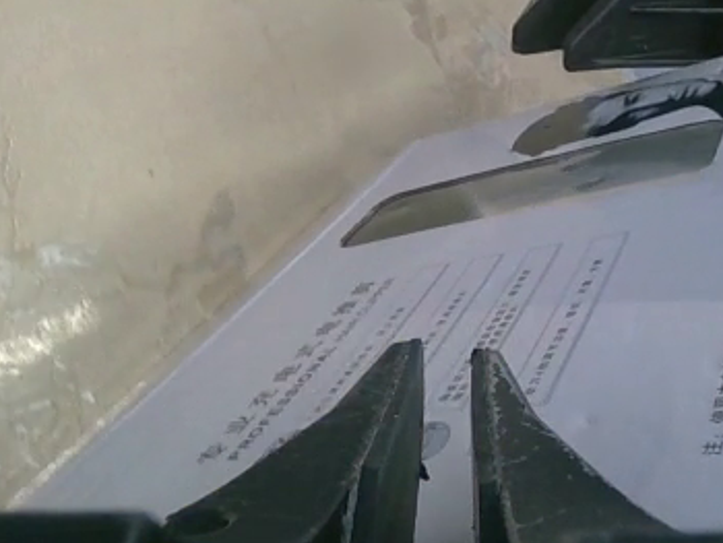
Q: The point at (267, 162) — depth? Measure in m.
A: Roughly 0.425m.
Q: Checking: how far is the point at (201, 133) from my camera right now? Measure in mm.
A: 405mm.
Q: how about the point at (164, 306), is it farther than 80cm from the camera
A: no
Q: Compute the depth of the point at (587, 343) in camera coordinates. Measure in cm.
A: The camera is 17.4cm from the point at (587, 343).
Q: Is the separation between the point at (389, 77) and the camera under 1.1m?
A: yes
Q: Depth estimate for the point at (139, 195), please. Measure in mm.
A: 372mm.
